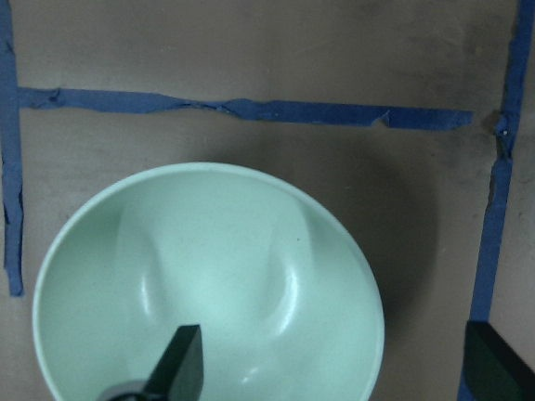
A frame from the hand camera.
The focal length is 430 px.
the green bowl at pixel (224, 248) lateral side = left
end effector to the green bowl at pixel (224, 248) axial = 54 millimeters
